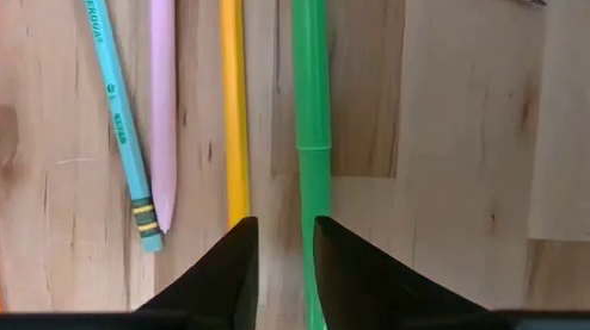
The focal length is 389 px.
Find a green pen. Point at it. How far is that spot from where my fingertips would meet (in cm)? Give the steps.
Where the fingertips would meet: pixel (290, 234), depth ≈ 10.9 cm
Green pen: pixel (308, 106), depth ≈ 13.1 cm
Ahead = object depth − fingertip depth = 13.1 − 10.9 = 2.2 cm
Right of the fingertips ≈ 0.8 cm
Down from the fingertips ≈ -3.9 cm
Distance = √(ahead² + right² + down²) = √(2.2² + 0.8² + (-3.9)²) = 4.5 cm
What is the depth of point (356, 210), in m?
0.139
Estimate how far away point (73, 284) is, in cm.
15.7
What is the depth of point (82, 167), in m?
0.152
